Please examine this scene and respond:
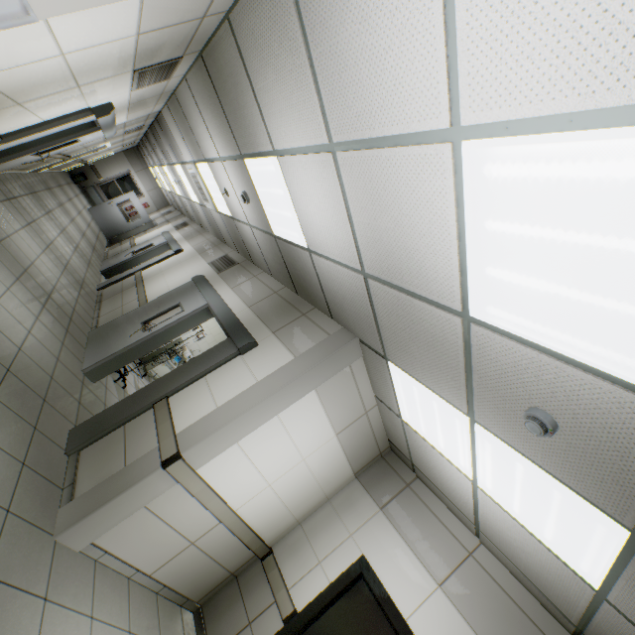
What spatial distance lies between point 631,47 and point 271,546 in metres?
5.34

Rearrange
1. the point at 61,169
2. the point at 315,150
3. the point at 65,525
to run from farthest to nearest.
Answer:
the point at 61,169
the point at 65,525
the point at 315,150

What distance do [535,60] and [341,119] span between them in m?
1.13

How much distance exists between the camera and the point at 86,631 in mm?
2494

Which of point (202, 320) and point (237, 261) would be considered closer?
point (202, 320)

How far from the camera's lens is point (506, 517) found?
2805 mm

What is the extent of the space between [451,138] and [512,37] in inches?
15.5

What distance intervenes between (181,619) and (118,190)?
1820 centimetres

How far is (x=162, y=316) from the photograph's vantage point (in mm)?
5719

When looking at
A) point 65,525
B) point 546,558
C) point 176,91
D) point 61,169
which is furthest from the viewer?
point 61,169

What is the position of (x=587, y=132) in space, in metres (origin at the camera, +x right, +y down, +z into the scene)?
(0.84, -0.58, 0.99)

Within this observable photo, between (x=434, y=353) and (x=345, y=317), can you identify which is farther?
(x=345, y=317)

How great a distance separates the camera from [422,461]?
3.95 meters

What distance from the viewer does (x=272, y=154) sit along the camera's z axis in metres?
3.03

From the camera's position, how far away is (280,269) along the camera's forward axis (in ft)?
16.1

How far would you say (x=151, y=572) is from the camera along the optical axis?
135 inches

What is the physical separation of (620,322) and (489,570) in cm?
363

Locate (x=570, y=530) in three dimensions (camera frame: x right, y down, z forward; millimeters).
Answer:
(1688, 1423, 2123)

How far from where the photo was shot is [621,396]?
1340 mm

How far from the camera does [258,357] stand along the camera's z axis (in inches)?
154

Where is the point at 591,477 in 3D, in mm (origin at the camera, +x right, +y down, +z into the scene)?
(1484, 867, 1718)

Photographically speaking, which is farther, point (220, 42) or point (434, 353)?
point (220, 42)

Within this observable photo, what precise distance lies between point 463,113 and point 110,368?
5.67m
